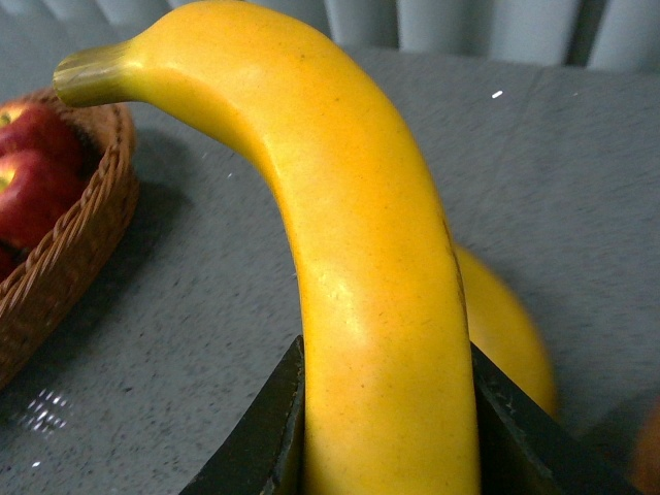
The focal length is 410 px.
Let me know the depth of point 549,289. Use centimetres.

24 centimetres

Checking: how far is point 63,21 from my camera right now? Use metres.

0.67 metres

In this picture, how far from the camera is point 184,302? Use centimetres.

29 centimetres

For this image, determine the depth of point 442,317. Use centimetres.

7 centimetres

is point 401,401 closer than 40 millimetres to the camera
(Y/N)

N

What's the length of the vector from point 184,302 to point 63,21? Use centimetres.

65 centimetres

